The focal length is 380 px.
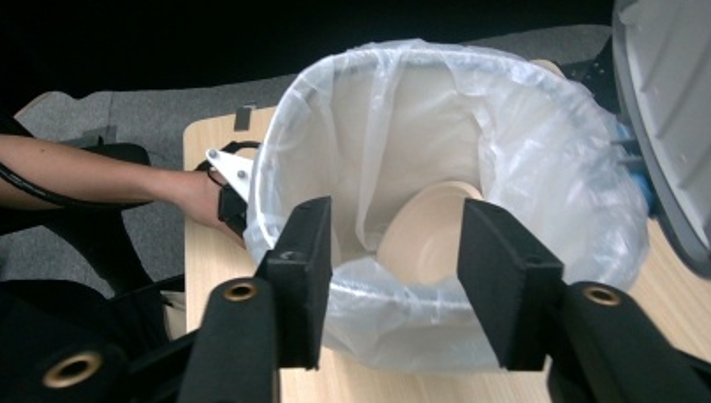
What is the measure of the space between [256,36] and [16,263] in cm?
100.3

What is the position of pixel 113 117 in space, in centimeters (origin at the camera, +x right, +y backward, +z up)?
(-91.4, -144.2, 32.0)

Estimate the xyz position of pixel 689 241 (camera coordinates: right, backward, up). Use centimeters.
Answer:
(14.1, -15.9, -1.7)

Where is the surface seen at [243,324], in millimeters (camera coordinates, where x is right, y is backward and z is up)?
(-18, -61, -20)

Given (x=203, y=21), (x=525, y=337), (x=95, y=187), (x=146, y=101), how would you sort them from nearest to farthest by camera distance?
(x=525, y=337), (x=95, y=187), (x=203, y=21), (x=146, y=101)

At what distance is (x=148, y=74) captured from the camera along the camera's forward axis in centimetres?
122.5

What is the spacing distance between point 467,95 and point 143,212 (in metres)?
1.232

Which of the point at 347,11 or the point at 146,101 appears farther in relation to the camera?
the point at 146,101

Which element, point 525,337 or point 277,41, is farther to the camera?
point 277,41

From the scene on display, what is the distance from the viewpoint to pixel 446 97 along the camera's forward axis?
0.287 meters

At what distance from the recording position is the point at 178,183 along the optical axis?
1.303ft

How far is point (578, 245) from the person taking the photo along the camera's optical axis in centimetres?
20.2

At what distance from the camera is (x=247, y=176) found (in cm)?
32.1

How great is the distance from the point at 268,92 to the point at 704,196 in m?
1.493

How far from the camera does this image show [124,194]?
0.404 metres

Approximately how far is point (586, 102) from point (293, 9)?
1.103m

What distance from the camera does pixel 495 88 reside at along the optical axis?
0.875 ft

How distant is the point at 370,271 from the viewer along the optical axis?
0.192 m

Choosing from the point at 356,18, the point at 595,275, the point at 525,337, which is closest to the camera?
the point at 525,337

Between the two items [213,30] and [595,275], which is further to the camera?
[213,30]

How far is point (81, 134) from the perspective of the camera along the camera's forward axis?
139.9 centimetres

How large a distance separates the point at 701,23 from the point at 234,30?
1.213 metres

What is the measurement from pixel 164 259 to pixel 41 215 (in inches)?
29.53
